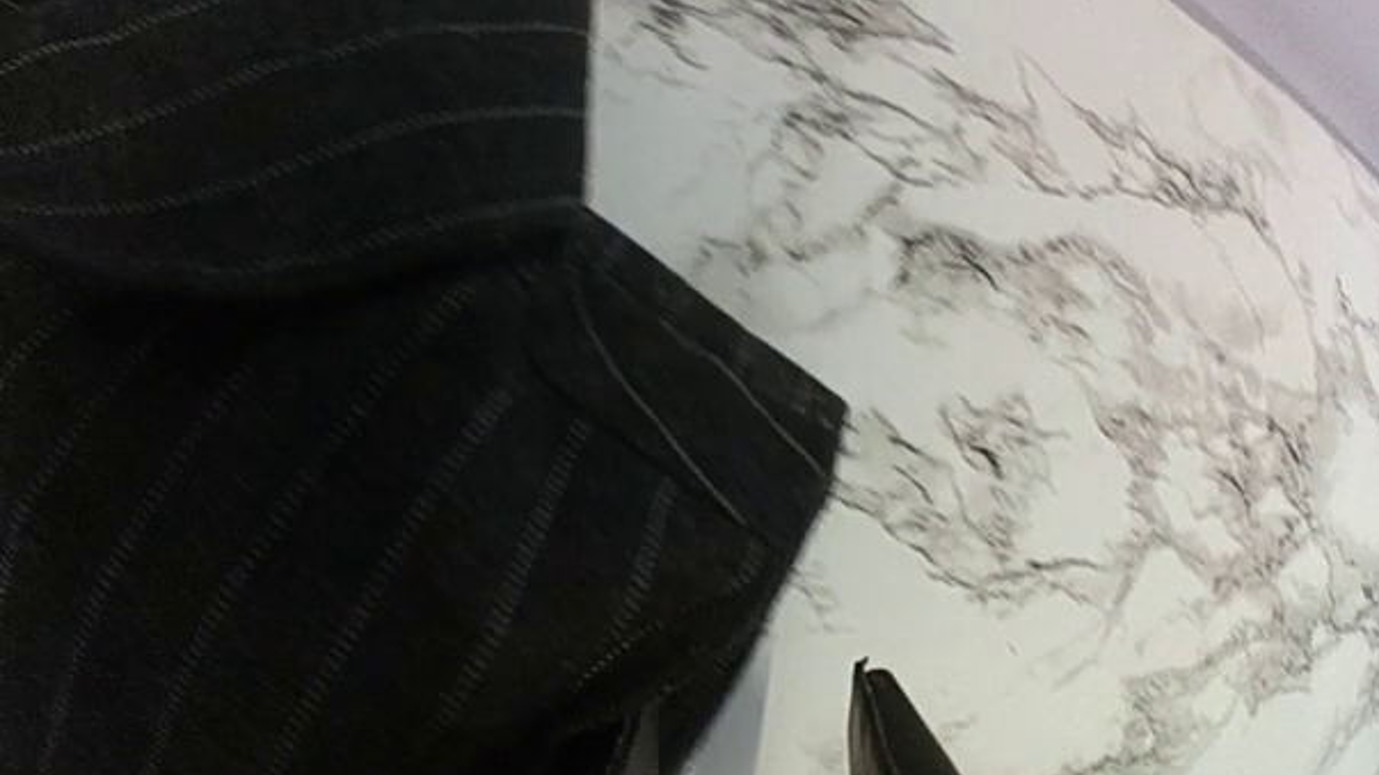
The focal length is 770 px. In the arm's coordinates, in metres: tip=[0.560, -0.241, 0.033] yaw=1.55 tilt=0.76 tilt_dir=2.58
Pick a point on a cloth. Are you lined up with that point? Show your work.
Cloth: at (399, 483)
Spot straight below the gripper: (708, 678)
Gap right in the image ≈ -0.044 m
Gap up in the image ≈ 0.030 m
Image right, in the arm's axes = (cos(yaw), sin(yaw)) = (cos(1.55), sin(1.55)) = (0.021, 1.000)
Image up, in the arm's axes = (-sin(yaw), cos(yaw)) = (-1.000, 0.021)
Move = gap right · image right + gap up · image up = -0.044 · (0.021, 1.000) + 0.030 · (-1.000, 0.021) = (-0.031, -0.043) m
New position = tip + move = (0.560, -0.241) + (-0.031, -0.043) = (0.529, -0.284) m
Length of the move = √((-0.031)² + (-0.043)²) = 0.053 m
Lined up (within 0.02 m)? 0.053 ≥ 0.02, so no
